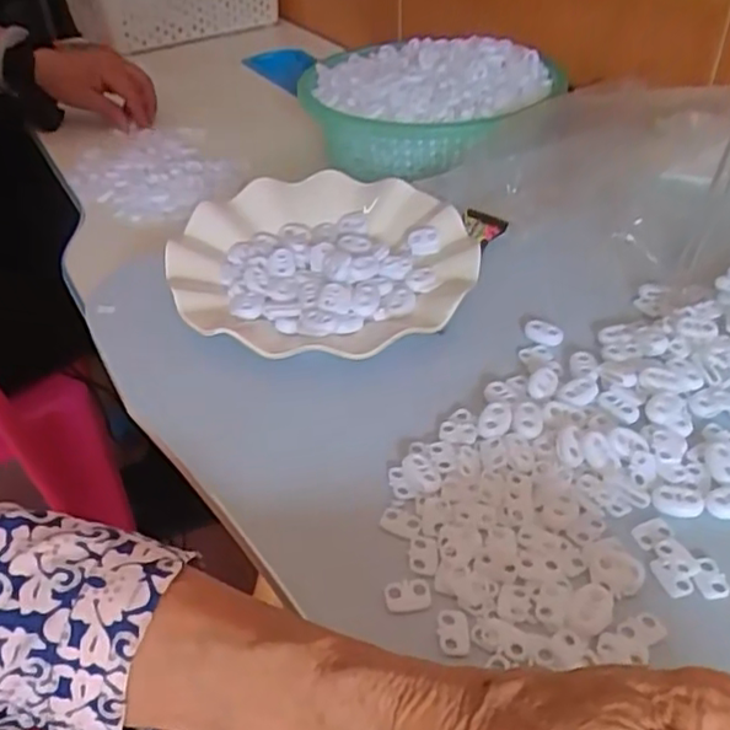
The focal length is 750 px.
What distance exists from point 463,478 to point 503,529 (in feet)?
0.101

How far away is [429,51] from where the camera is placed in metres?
0.698

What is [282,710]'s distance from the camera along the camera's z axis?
0.791 feet

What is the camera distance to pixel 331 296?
0.419 metres

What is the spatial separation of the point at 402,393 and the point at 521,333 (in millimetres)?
77

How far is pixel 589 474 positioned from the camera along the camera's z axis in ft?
1.125

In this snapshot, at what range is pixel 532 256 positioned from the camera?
1.576ft

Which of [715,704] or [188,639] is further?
[188,639]

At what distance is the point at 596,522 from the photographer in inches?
12.96

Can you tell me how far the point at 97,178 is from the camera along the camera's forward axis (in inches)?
30.54

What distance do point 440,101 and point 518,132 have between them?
123 millimetres

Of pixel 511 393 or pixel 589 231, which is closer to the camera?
pixel 511 393

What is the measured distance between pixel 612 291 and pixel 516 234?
0.077 metres

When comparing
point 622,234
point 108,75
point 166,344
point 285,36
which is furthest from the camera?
point 285,36

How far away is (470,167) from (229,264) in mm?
202

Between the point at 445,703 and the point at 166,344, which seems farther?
the point at 166,344

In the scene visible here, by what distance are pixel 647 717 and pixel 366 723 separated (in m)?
0.084

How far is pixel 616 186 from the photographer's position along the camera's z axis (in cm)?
49.5

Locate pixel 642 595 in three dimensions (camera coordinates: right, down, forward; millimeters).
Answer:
(112, 93, 302)

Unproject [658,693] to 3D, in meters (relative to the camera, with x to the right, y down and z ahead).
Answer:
(0.080, 0.089, 0.203)

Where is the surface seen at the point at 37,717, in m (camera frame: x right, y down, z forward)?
(-0.115, 0.123, 0.261)

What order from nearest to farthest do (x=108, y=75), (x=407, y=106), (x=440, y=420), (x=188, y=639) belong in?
(x=188, y=639) < (x=440, y=420) < (x=407, y=106) < (x=108, y=75)

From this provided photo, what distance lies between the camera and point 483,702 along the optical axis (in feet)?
0.706
